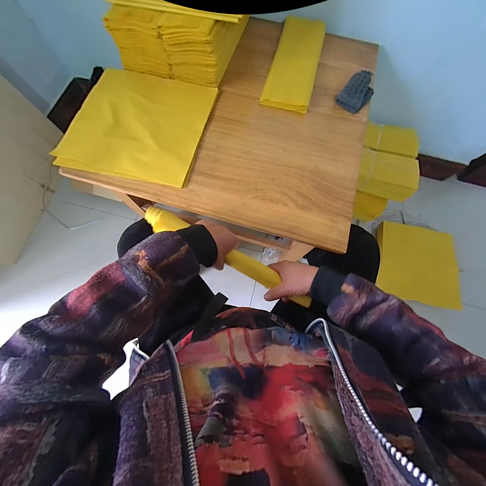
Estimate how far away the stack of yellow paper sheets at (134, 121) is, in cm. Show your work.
Opposite edges: (54, 164), (217, 90)
Real size ≈ 44.5 cm
Apparent size = sqrt((217 - 54)^2 + (164 - 90)^2) = 179 px
Focal length ≈ 210 px
Depth = focal length * real size / apparent size = 210 * 44.5 / 179 = 52.2 cm
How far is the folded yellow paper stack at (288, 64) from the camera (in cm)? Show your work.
Opposite edges: (304, 18), (281, 109)
Real size ≈ 25.7 cm
Apparent size = sqrt((304 - 281)^2 + (109 - 18)^2) = 94 px
Depth = focal length * real size / apparent size = 210 * 25.7 / 94 = 57.4 cm
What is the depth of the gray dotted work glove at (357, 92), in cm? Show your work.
Opposite edges: (371, 72), (343, 109)
Real size ≈ 12.0 cm
Apparent size = sqrt((371 - 343)^2 + (109 - 72)^2) = 46 px
Depth = focal length * real size / apparent size = 210 * 12.0 / 46 = 54.8 cm
